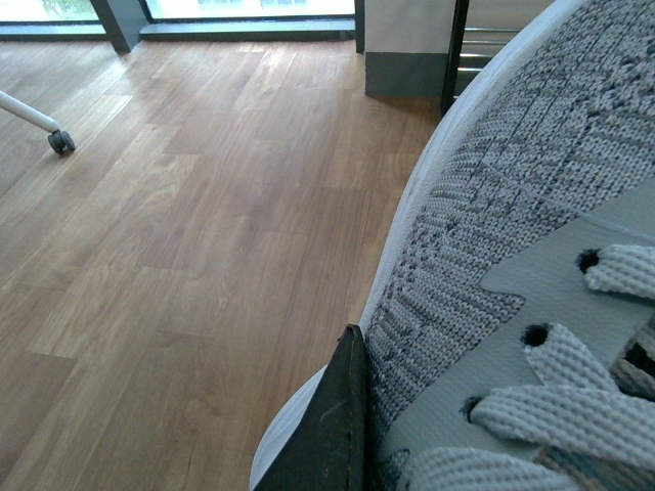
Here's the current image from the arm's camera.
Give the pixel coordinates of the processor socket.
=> Can't see any processor socket
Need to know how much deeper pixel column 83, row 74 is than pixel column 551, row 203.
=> 118.9 centimeters
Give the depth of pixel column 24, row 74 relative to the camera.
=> 130.5 centimeters
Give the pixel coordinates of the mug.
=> Not in view
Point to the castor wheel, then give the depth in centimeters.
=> column 60, row 142, 98.2 centimeters
